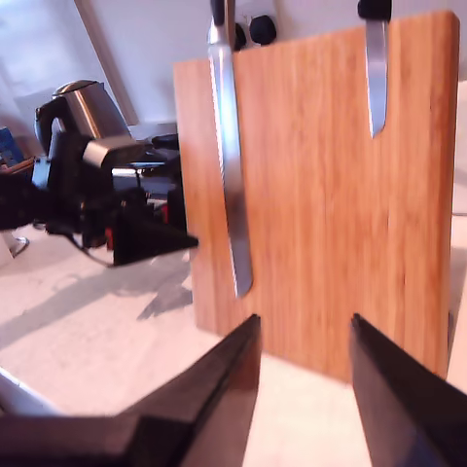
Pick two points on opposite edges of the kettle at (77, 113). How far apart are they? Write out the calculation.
Real size: about 17.6 cm
Opposite edges: (35, 123), (114, 105)
Size in the image = sqrt((114 - 35)^2 + (123 - 105)^2) = 81 px
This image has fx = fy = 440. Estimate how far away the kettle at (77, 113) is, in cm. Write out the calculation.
Depth = focal length * real size / size in the image = 440 * 17.6 / 81 = 95.6 cm
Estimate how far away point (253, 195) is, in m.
0.40
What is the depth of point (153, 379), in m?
0.45
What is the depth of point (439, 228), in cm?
30.3
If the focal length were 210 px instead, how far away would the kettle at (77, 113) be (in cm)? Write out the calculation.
Depth = focal length * real size / size in the image = 210 * 17.6 / 81 = 45.6 cm
